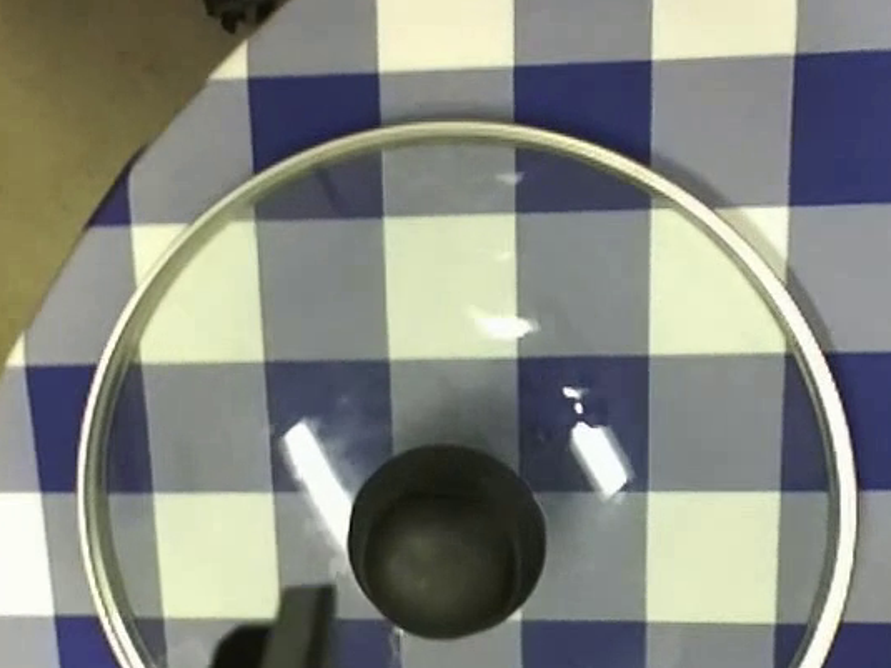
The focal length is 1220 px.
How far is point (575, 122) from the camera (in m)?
0.37
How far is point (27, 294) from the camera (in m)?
1.15
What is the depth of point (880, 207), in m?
0.36
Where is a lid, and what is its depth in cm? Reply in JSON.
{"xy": [468, 405], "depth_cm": 39.1}
